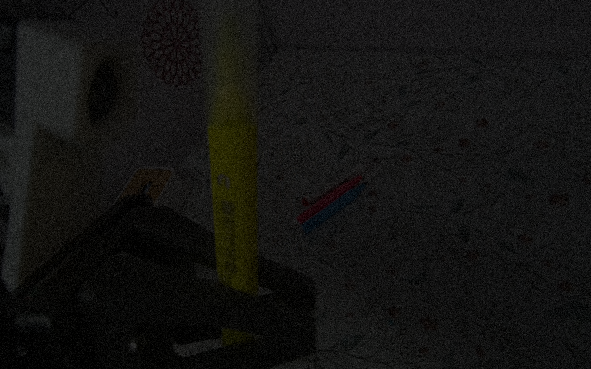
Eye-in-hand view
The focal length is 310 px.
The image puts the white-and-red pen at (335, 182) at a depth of 52.8 cm.
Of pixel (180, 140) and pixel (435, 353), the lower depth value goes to pixel (435, 353).
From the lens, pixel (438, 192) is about 46.8 cm away.
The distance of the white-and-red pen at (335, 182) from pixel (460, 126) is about 19.2 cm.
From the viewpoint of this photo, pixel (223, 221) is 9.8 cm away.
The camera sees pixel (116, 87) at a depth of 9.7 cm.
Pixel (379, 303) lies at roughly 39.6 cm from the camera.
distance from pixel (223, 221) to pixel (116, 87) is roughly 5.5 cm
